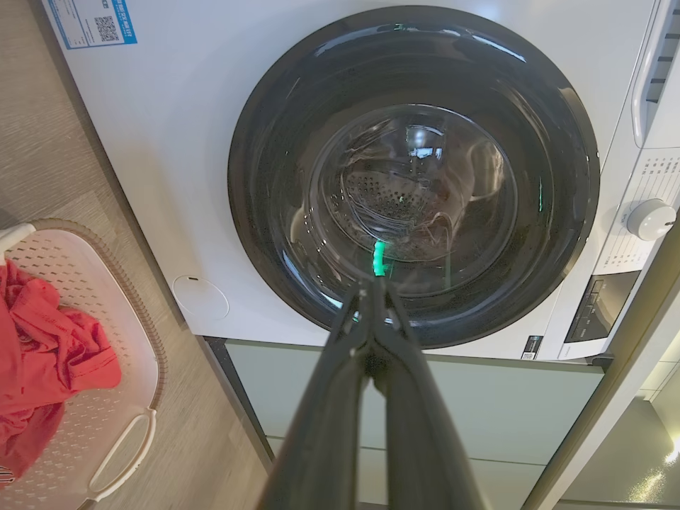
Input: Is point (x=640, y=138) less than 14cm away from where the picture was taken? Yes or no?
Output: No
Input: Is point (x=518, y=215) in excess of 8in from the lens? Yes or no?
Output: Yes
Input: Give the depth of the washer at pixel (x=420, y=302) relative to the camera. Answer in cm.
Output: 56.1cm
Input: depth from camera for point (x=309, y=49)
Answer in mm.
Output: 366mm
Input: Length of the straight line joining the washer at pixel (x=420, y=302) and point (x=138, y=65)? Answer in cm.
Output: 51.3cm
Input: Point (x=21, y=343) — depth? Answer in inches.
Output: 16.4in
